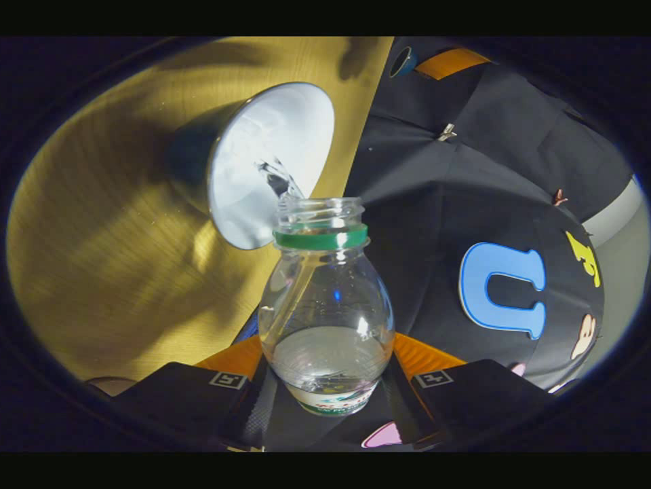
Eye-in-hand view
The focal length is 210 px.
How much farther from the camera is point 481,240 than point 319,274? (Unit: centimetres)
35.7cm
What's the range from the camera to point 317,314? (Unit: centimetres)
8.0cm
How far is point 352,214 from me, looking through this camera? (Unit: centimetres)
8.3cm
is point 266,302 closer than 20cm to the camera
yep
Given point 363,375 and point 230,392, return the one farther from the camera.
point 363,375
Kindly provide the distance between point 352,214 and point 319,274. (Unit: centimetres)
3.1cm
